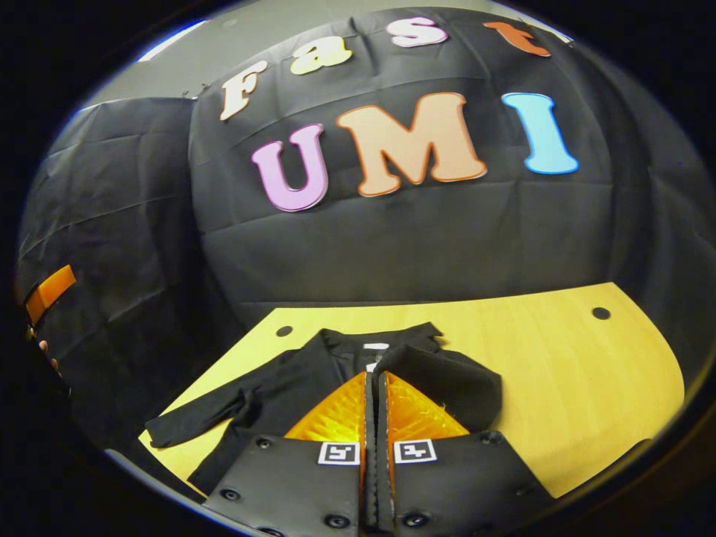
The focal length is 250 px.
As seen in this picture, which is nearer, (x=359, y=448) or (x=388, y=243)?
(x=359, y=448)

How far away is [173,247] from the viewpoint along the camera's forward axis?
81.7cm

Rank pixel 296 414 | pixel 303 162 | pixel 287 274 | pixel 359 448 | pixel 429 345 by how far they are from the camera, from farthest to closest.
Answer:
1. pixel 287 274
2. pixel 303 162
3. pixel 429 345
4. pixel 296 414
5. pixel 359 448

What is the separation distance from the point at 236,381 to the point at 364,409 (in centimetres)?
49.1

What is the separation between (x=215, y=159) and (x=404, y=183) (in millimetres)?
746

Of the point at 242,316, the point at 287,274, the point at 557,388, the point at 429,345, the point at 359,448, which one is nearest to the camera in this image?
the point at 359,448

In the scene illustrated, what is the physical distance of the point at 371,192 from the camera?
65.7 cm

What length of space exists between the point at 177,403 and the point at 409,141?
3.106 ft

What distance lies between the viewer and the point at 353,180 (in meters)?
0.660

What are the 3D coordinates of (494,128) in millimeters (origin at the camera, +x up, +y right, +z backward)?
(422, 340, -465)

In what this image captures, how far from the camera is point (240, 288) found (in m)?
0.980

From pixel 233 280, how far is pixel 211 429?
77.9cm

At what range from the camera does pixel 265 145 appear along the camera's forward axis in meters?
0.693

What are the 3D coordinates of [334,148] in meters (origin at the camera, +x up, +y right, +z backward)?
(0.397, -0.070, -0.639)

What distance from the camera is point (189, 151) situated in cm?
77.4

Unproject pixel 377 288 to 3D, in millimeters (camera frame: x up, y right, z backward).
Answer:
(-68, 62, -758)

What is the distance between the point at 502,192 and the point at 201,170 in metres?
1.102

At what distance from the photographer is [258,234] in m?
0.839

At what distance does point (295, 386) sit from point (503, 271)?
60.9cm

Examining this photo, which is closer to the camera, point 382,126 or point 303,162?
point 382,126

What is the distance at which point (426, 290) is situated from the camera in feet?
2.305

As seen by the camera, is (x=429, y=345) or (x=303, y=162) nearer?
(x=429, y=345)

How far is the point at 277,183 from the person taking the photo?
737 mm
